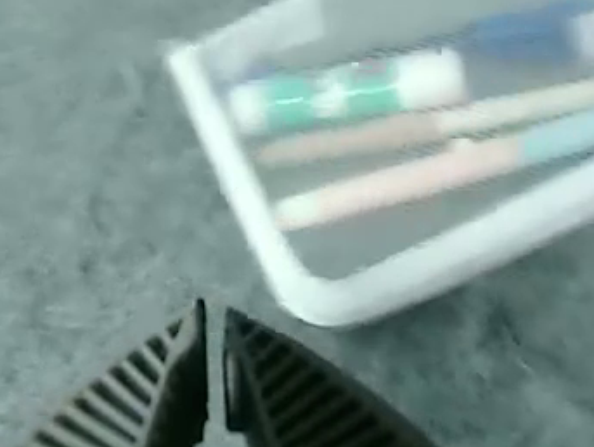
Q1. Distance from camera: which is greater, pixel x=516, y=378 or pixel x=338, y=16?
A: pixel x=338, y=16 B: pixel x=516, y=378
A1. A

Q2. What's the depth to the slim blue pen at x=525, y=30?
A: 19.1in B: 10.0in
A2. B

Q3. how far away is the stubby white marker at x=343, y=97 from the slim blue pen at x=525, y=30
A: 1.2in B: 2.4in
A3. B

Q4. So how far away from us is the stubby white marker at x=343, y=97 in this picture?
A: 20.8in B: 10.3in C: 84.4in D: 41.9in
A4. B

Q5. Range to pixel x=215, y=42?
A: 6.0in B: 39.8in C: 21.2in D: 11.3in
A5. D

